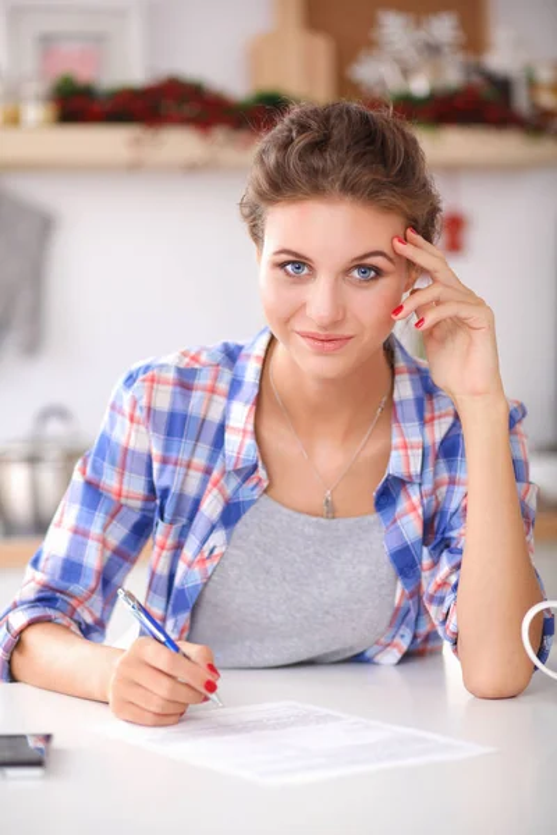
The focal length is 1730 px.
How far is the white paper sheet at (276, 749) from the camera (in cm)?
132.7
